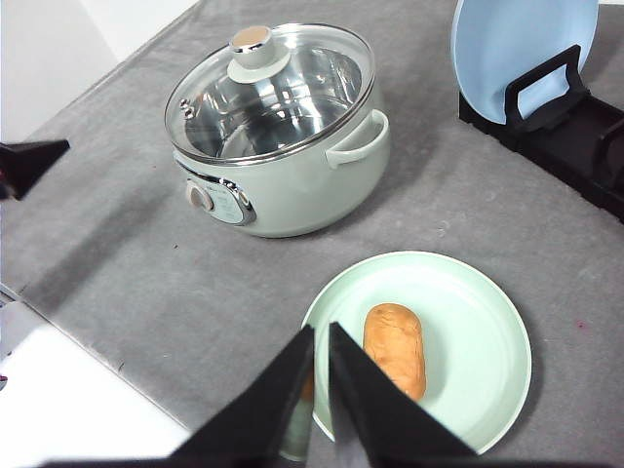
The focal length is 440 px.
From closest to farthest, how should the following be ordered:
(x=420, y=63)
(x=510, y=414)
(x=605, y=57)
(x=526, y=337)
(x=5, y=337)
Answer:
(x=510, y=414)
(x=526, y=337)
(x=5, y=337)
(x=605, y=57)
(x=420, y=63)

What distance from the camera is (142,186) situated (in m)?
0.66

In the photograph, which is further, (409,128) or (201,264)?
(409,128)

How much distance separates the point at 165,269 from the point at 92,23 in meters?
1.33

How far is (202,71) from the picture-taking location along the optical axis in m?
0.52

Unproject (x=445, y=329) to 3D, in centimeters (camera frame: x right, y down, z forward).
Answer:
(11.5, 8.9, 40.8)

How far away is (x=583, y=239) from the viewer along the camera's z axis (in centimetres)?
43.8

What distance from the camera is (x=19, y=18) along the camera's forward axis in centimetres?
128.1

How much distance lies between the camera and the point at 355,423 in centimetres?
7.8

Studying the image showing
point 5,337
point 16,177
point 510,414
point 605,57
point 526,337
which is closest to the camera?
point 510,414

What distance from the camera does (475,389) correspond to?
37.1cm

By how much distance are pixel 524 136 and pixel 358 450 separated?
0.51 meters

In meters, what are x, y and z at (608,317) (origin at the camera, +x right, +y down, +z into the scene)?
(0.252, 0.074, 0.387)

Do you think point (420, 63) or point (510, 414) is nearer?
point (510, 414)

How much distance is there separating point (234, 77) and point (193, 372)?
30.7 centimetres

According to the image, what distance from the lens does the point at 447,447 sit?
0.227 ft

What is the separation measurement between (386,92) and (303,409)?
24.50 inches

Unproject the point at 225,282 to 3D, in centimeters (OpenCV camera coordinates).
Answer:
(-11.0, 5.7, 51.0)

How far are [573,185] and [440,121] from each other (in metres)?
0.19

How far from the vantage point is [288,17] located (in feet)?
2.89

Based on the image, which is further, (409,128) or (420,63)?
(420,63)

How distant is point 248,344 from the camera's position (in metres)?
0.45

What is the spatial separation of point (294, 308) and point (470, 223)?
210 millimetres
